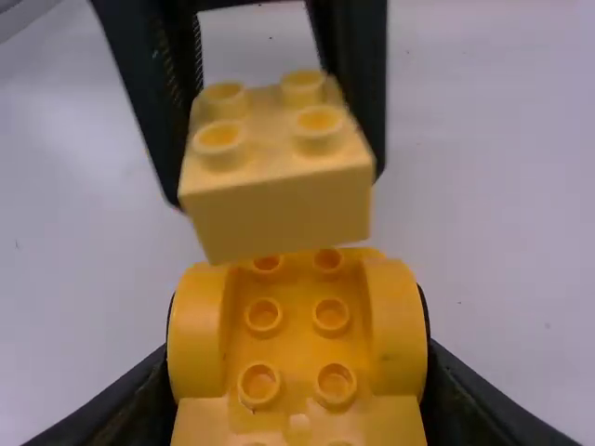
With depth held fixed, what translation aligns the gripper with the paler yellow block at pixel (277,174), in inches? Use signs: + is left and down.
Answer: 0.2, -2.1
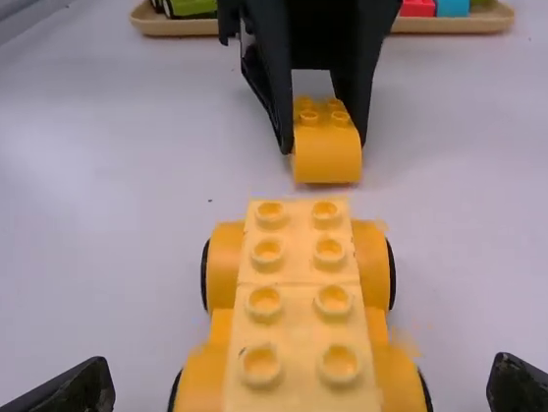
With depth held fixed, what translation aligns the gripper with the tan tray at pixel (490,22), in inches? Count left and down as positive.
Answer: -7.0, -3.8
